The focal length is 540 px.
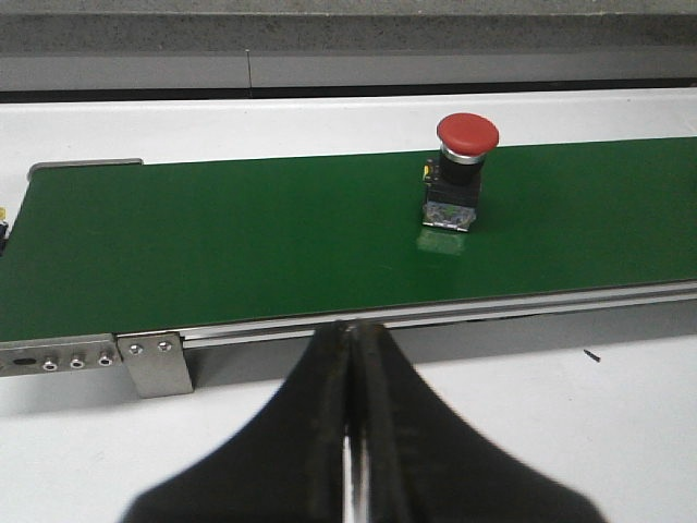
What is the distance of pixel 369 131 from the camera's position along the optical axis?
1.888 feet

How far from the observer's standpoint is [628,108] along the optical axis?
64.0 cm

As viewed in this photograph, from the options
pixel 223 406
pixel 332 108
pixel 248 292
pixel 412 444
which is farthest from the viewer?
pixel 332 108

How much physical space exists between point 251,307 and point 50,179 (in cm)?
18.8

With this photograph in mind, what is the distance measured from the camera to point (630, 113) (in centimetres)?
63.1

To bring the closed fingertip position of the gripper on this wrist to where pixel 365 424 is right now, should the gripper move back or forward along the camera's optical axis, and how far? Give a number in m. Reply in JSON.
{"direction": "back", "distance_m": 0.028}

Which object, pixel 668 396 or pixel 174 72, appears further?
pixel 174 72

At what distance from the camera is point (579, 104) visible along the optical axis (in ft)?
2.10

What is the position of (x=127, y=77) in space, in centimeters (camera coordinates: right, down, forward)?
(-23.4, -17.1, 57.2)

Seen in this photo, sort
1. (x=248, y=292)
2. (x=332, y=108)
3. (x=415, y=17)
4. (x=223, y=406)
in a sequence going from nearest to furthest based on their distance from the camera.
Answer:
1. (x=248, y=292)
2. (x=223, y=406)
3. (x=415, y=17)
4. (x=332, y=108)

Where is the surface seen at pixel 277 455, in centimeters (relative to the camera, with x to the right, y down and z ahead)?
(-0.9, 2.6, 6.4)

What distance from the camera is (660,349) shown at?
40.9cm

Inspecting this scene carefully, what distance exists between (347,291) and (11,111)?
1.432 ft

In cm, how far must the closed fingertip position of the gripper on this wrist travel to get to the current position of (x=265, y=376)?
27.0

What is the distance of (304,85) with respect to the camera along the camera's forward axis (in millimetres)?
611

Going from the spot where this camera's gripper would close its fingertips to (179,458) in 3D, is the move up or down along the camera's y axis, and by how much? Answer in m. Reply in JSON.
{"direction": "down", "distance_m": 0.101}

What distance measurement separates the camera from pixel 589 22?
582mm

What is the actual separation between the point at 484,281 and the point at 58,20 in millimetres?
453

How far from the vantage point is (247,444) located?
0.07 metres

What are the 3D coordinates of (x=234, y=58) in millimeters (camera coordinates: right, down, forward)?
(-121, -192, 571)

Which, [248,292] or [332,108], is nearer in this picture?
[248,292]

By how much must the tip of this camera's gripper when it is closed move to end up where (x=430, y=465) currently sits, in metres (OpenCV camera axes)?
(0.010, -0.007, -0.055)

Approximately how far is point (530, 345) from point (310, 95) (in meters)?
0.37

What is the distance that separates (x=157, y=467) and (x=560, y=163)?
368mm

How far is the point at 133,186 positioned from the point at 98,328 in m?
0.12

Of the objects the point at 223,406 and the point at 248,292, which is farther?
the point at 223,406

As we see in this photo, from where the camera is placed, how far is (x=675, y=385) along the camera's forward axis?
15.32 inches
